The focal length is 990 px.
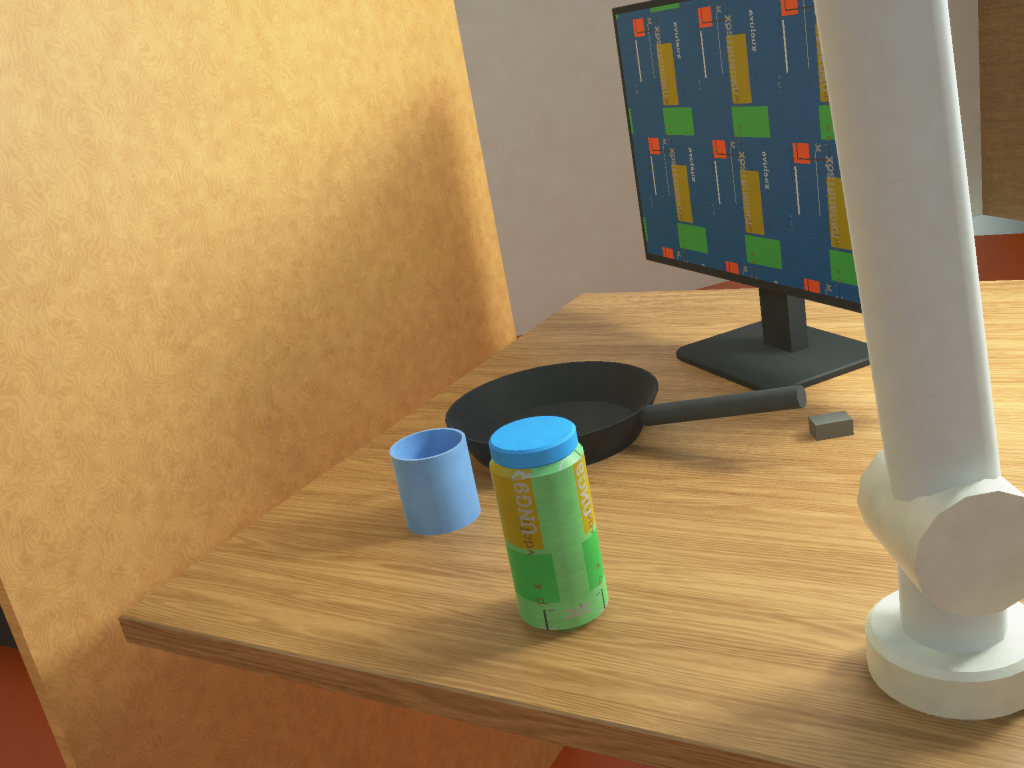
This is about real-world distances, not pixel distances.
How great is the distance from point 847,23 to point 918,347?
17.3 cm

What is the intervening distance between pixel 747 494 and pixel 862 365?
1.062 ft

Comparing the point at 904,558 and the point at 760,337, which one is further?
the point at 760,337

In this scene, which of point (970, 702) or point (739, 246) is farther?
point (739, 246)

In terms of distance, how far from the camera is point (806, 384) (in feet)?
3.652

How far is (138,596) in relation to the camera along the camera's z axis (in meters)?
1.104

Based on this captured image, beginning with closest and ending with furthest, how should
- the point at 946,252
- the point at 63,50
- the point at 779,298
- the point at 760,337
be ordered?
1. the point at 946,252
2. the point at 63,50
3. the point at 779,298
4. the point at 760,337

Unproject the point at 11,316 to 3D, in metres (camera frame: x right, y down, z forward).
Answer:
(-0.491, -0.066, 0.970)

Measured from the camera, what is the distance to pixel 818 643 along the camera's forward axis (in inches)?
26.97

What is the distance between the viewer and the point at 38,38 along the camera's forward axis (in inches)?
38.91

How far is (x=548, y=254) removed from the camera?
4.661 meters

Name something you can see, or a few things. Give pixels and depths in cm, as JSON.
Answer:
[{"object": "monitor", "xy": [742, 175], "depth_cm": 117.0}, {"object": "jar", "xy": [548, 523], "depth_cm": 71.6}]

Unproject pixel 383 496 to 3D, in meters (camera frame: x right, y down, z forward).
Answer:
(-0.136, 0.119, 1.046)

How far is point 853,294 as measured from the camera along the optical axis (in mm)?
1051

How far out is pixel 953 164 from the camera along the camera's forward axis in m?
0.503

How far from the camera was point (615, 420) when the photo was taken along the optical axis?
3.662ft

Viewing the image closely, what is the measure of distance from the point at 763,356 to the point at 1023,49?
442.3 cm

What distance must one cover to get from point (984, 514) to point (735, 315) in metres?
0.881
